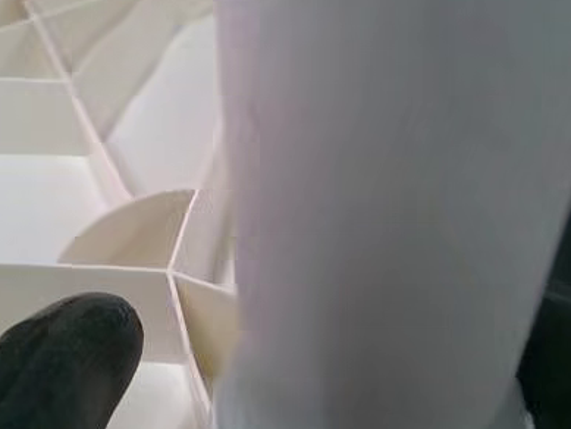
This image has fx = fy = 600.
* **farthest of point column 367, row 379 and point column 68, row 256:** Point column 68, row 256.
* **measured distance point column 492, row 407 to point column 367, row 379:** 0.02 metres.
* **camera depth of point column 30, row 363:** 0.07 metres.
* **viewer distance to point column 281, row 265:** 0.05 metres.
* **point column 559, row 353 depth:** 0.07 metres.
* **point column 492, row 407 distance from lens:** 0.06 metres.
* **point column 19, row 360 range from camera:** 0.07 metres.
